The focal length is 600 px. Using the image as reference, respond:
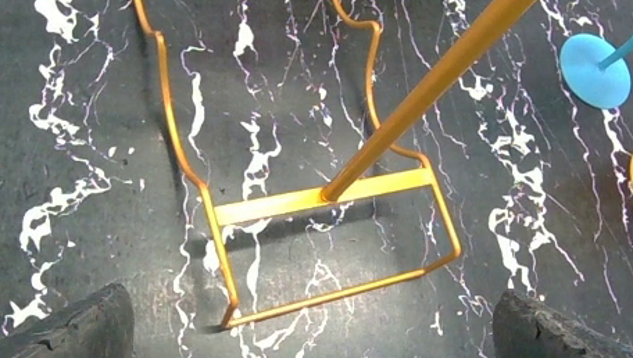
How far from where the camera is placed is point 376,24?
1.579ft

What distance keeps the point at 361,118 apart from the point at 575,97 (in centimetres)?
20.6

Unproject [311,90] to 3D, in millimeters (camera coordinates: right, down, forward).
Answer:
(-3, -63, 445)

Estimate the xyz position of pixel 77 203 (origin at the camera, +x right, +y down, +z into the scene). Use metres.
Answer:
(-0.146, 0.015, 0.367)

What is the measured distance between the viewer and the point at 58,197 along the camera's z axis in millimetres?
365

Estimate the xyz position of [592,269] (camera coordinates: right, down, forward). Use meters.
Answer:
(0.217, 0.072, 0.464)

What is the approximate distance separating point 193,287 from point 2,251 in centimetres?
11.2

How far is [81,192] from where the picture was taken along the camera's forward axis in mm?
370

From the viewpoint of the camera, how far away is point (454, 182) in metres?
0.454

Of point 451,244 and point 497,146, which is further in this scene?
point 497,146

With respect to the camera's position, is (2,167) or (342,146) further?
(342,146)

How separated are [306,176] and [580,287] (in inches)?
9.07

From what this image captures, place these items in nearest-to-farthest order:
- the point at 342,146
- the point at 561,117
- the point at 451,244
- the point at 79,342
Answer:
the point at 79,342 < the point at 451,244 < the point at 342,146 < the point at 561,117

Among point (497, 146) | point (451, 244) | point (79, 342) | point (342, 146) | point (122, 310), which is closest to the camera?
point (79, 342)

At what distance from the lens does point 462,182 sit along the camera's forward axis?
45.6 centimetres

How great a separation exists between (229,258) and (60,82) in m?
0.157

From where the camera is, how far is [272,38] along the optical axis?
1.481 feet

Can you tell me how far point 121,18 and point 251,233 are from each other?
0.174 metres

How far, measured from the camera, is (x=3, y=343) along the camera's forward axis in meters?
0.102

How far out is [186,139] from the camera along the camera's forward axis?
403 mm

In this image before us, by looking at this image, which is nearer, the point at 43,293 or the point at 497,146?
the point at 43,293

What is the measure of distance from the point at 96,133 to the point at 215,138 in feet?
0.249

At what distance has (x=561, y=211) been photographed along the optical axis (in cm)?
47.5
